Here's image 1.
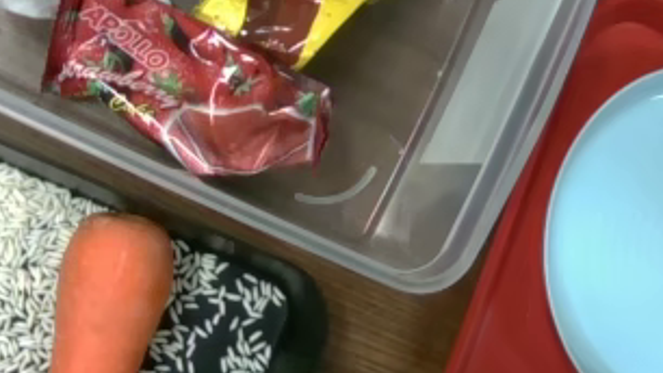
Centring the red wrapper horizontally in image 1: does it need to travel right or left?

Right

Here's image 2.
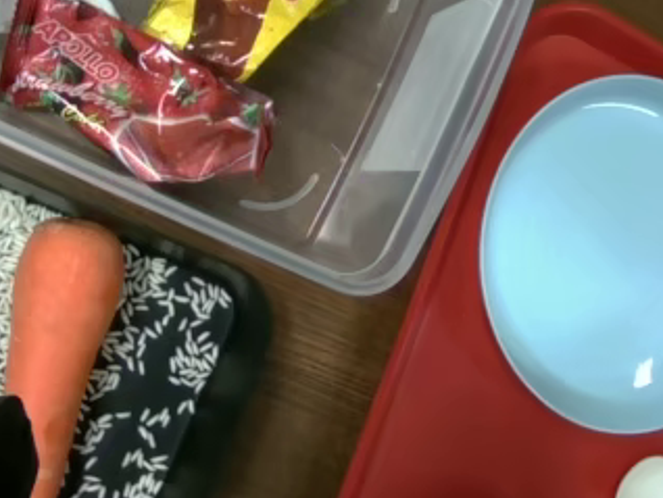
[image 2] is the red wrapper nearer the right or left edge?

Left

